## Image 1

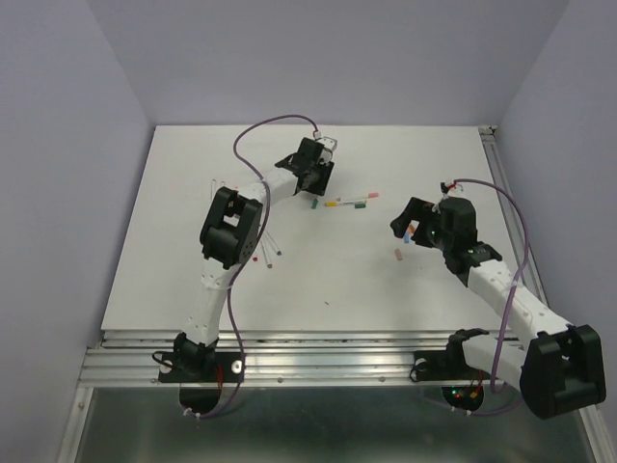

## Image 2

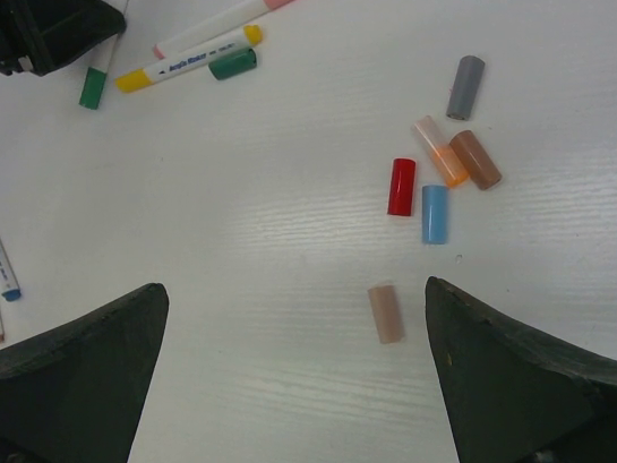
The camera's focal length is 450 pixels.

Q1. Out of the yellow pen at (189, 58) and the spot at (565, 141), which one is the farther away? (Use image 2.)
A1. The yellow pen at (189, 58) lies farther out.

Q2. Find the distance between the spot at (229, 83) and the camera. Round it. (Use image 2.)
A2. Approximately 30 cm.

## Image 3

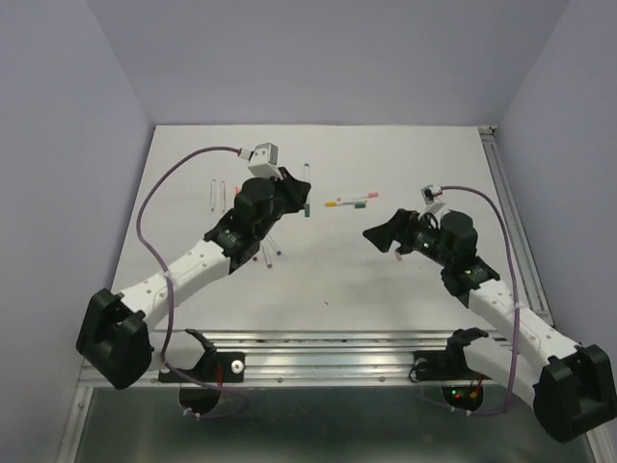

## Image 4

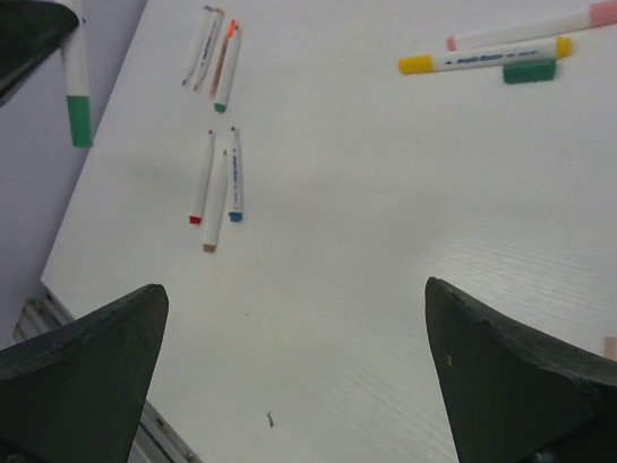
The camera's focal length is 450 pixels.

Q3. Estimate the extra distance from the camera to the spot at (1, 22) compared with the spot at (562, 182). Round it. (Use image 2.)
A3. That's about 5 cm.

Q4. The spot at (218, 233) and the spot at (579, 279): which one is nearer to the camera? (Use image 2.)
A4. The spot at (579, 279) is nearer the lens.

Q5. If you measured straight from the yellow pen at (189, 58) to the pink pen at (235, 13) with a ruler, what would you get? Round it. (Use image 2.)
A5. Approximately 4 cm.

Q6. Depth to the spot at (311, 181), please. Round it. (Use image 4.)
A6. The depth is 39 cm.

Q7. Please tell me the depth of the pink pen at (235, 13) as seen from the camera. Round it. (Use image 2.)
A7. Somewhere near 29 cm.

